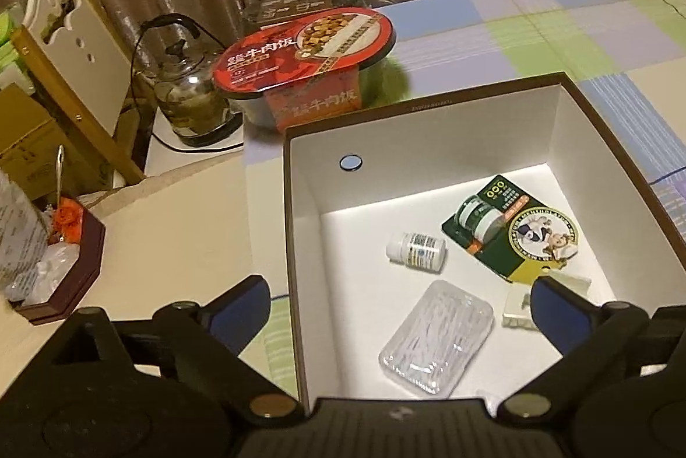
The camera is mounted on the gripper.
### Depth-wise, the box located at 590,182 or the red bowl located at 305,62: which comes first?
the box

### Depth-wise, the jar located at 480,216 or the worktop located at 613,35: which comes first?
the jar

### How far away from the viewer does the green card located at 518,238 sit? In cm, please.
around 37.9 centimetres

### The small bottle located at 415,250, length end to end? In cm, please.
around 5.0 centimetres

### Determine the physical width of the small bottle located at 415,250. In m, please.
around 0.031 metres

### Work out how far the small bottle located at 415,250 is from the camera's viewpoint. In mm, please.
around 358 millimetres

